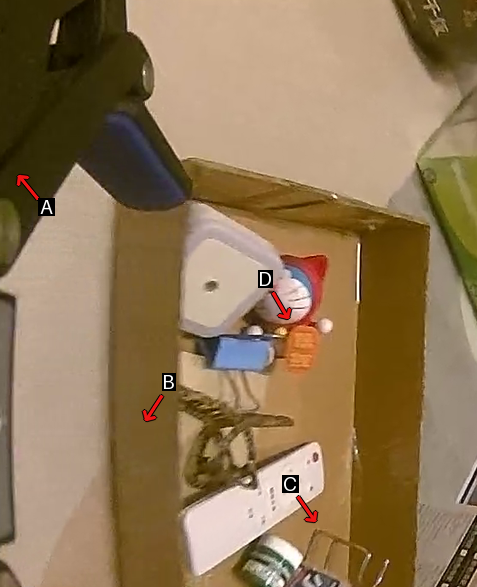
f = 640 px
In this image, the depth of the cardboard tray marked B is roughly 30.8 cm.
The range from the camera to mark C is 44.4 cm.
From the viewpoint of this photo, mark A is 7.1 cm away.
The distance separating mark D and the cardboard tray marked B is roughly 11.6 cm.
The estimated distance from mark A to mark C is 42.2 cm.
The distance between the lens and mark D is 38.2 cm.
